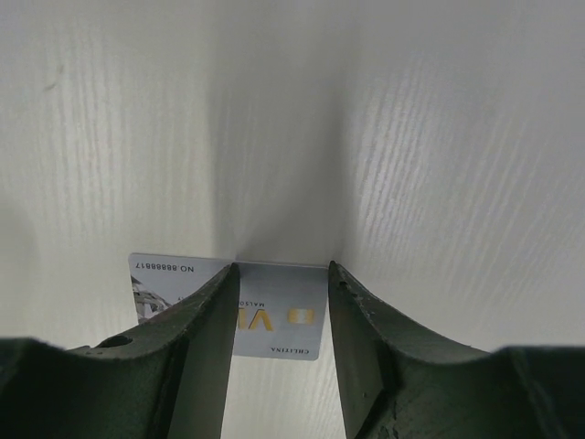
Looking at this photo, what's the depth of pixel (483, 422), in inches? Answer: 1.5in.
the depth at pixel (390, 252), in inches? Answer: Pixel (390, 252) sits about 5.6in away.
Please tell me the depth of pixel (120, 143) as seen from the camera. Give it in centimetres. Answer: Around 12.6cm.
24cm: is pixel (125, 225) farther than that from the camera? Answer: No
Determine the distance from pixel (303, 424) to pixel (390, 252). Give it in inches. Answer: approx 4.5in
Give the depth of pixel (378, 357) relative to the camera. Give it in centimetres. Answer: The depth is 6.6cm.
